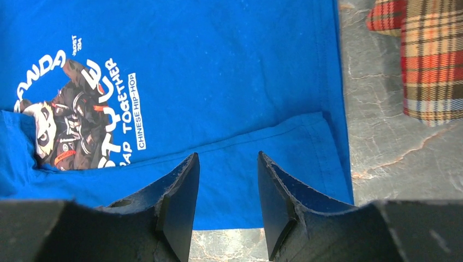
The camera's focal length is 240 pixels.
Gripper to the right of the plaid cloth at 431,48?
A. Yes
B. No
Answer: B
Is the plaid cloth at 431,48 closer to the camera or farther from it than the blue cloth at 232,62?
A. farther
B. closer
Answer: B
Tell me whether the plaid cloth at 431,48 is left or right of the blue cloth at 232,62 in the image.
A. left
B. right
Answer: B
